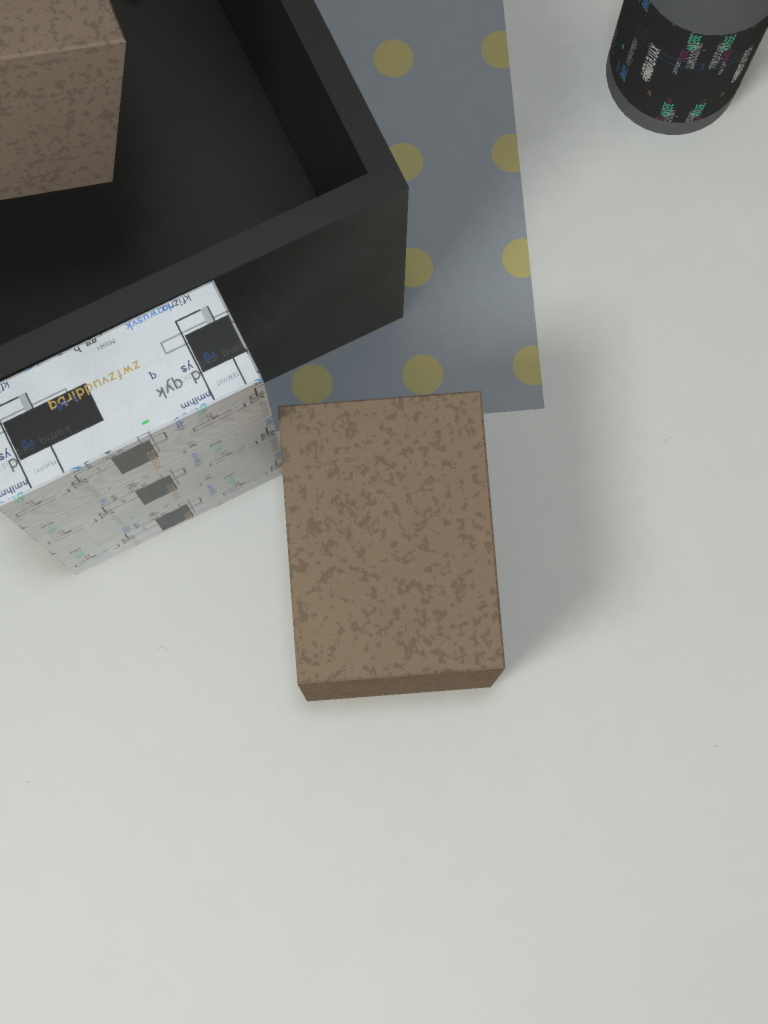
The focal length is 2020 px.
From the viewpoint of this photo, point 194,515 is 32.0 inches away.
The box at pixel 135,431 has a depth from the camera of 25.5 inches.
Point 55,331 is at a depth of 25.8 inches.
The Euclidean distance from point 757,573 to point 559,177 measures 7.2 inches.
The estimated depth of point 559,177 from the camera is 33.1 inches.
